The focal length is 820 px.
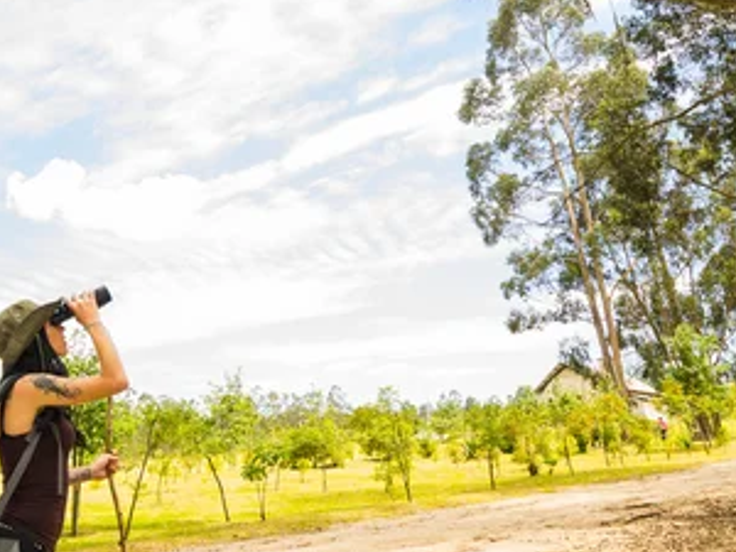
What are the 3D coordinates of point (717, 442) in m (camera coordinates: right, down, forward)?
(12.08, 5.72, 31.55)

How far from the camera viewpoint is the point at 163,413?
18.1m

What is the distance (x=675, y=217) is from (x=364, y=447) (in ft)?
39.4

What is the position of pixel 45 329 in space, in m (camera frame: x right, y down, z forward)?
(-1.05, 0.18, 2.59)

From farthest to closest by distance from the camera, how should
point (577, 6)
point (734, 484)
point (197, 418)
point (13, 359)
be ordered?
1. point (577, 6)
2. point (197, 418)
3. point (734, 484)
4. point (13, 359)

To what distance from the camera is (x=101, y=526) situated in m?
19.3

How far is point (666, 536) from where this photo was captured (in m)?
8.37

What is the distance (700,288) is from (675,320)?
1.62 metres

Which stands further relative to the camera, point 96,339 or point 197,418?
point 197,418

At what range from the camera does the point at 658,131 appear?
16931mm

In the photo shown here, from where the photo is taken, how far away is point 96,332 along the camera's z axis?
255 centimetres

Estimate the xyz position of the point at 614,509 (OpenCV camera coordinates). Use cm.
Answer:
(338, 322, 1249)

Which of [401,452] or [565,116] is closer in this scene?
[401,452]

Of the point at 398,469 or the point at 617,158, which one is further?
the point at 398,469

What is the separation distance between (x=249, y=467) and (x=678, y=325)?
22066 millimetres

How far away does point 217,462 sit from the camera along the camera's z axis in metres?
21.5

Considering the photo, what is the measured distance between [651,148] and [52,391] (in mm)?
15852

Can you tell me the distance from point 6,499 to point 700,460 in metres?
26.3

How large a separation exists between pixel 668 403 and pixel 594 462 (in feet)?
12.6

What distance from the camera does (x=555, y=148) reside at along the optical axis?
104ft

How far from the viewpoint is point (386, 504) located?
1950cm

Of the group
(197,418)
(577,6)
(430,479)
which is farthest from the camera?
(577,6)

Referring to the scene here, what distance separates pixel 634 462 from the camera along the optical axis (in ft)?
92.3
